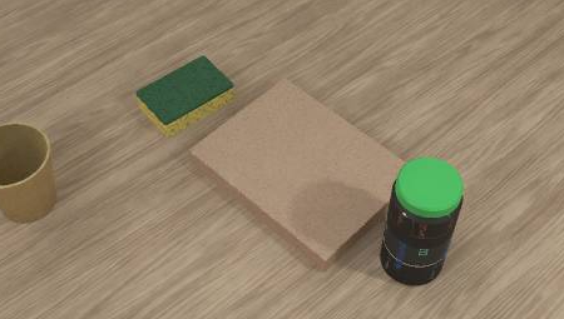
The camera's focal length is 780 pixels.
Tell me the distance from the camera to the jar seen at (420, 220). 726 mm
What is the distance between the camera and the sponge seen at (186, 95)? 957 mm
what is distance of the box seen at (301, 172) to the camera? 888 mm
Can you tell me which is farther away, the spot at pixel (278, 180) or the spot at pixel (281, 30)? The spot at pixel (281, 30)
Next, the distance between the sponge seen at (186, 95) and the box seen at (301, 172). 181 mm
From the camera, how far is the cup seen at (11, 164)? 890 mm
